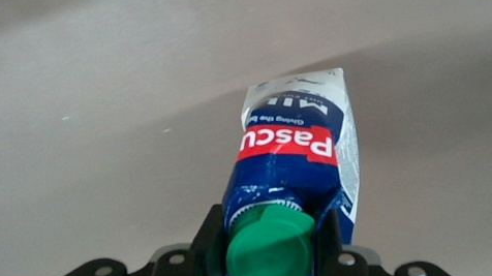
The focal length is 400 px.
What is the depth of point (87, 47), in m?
0.362
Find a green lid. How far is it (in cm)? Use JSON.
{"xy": [269, 252], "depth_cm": 13.4}
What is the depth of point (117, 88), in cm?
37.1
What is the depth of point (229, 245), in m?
0.133
